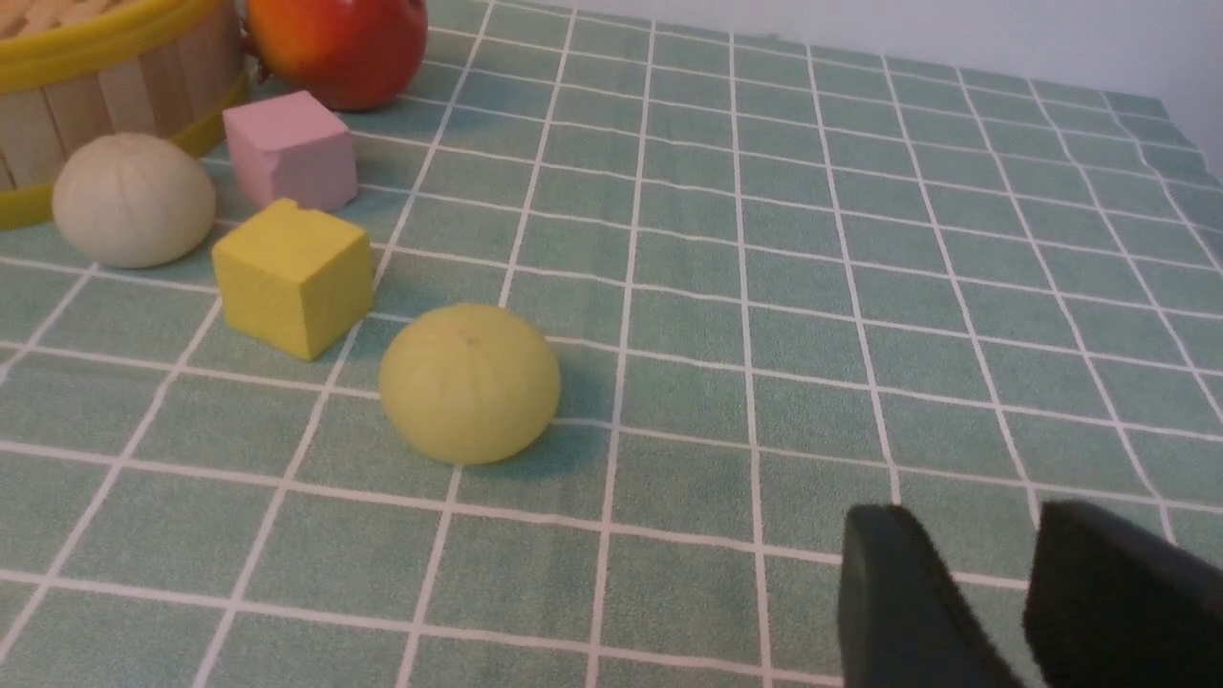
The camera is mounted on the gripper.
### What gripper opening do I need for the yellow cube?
5.4 cm.

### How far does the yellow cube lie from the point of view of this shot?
28.1 cm.

